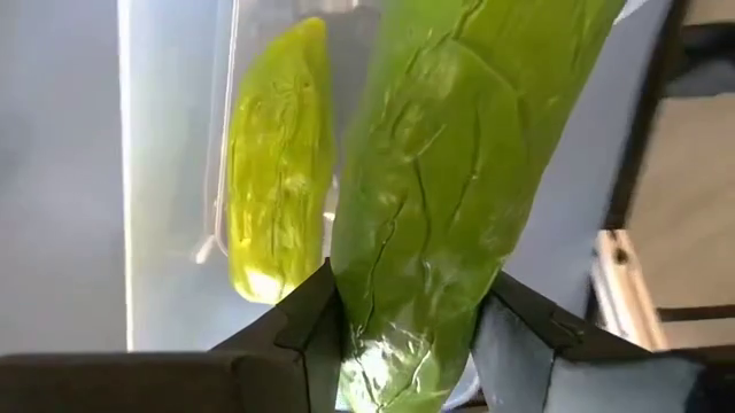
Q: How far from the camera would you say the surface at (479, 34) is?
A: Around 6.7 centimeters
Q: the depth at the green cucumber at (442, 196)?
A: Around 7.6 centimeters
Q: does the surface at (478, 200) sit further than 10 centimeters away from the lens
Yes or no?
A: No
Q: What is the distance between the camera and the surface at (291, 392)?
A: Around 5.4 centimeters
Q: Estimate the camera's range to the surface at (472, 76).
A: Around 6.9 centimeters
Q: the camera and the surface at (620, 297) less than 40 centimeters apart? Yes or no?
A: Yes
